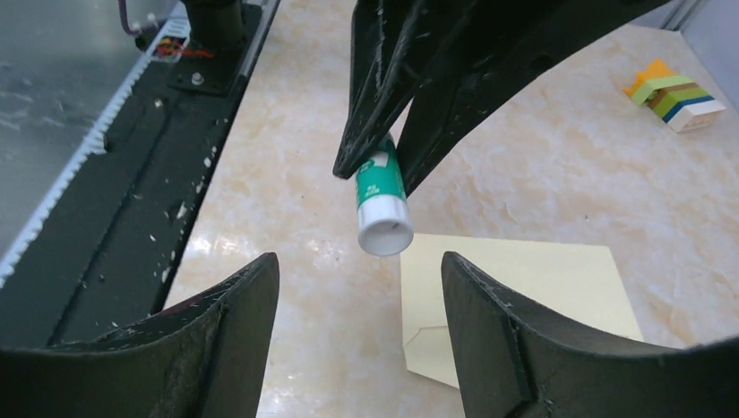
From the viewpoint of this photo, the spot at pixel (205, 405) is 8.0 centimetres away.
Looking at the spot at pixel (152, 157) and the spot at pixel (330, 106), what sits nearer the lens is the spot at pixel (152, 157).
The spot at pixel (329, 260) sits 35.1 centimetres from the camera.
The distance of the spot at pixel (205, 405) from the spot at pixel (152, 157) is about 37.1 centimetres.
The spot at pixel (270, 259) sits 13.8 centimetres from the camera.
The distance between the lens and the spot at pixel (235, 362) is 9.8 centimetres.
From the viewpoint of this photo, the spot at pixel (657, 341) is 34.5 centimetres away.
